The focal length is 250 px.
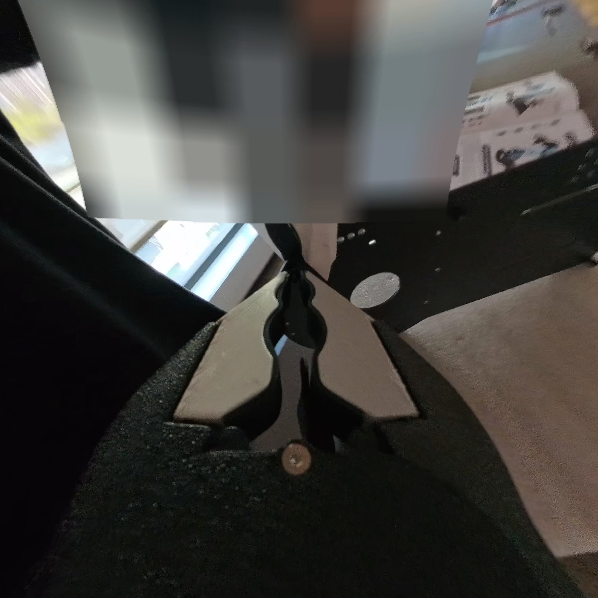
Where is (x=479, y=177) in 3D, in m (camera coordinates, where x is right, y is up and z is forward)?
(0.112, 0.075, 0.156)

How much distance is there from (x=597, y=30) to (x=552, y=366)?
2.406 ft

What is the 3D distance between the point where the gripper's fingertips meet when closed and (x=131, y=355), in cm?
23.7

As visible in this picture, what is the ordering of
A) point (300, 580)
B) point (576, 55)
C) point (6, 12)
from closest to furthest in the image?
1. point (300, 580)
2. point (6, 12)
3. point (576, 55)

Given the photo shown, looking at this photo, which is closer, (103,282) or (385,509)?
(385,509)

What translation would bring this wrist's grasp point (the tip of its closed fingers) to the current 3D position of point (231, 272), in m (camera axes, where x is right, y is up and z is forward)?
(-0.522, 0.192, 1.802)

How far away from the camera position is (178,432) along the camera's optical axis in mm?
60

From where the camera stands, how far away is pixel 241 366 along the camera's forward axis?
77mm

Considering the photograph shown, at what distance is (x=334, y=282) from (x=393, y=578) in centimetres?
15.1

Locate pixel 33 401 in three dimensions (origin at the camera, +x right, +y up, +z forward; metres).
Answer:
(-0.223, -0.086, 0.211)

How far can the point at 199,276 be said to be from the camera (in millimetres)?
1952

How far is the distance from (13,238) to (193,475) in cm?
28.3

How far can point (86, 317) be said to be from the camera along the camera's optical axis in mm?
248

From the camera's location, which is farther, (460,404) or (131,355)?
(131,355)

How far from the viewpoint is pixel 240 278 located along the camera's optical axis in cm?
200.9

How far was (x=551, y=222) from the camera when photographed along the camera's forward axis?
18.1 cm

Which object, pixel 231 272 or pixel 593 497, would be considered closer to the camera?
pixel 593 497

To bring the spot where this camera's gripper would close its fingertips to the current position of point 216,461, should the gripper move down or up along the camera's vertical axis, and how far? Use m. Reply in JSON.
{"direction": "down", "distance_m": 0.048}

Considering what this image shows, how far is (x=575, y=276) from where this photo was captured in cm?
22.7

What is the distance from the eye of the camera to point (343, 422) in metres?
0.069

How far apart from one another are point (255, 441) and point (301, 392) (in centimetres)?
6.2

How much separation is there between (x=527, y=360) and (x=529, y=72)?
32.9 cm

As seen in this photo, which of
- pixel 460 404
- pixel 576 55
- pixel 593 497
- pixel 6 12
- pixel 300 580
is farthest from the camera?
pixel 576 55

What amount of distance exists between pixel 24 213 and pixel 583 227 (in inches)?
17.86

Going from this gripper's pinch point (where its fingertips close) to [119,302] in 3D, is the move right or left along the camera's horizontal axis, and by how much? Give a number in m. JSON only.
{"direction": "left", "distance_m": 0.198}

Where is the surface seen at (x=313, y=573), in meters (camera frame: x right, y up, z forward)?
(0.002, -0.042, 0.038)

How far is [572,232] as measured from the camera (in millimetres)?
194
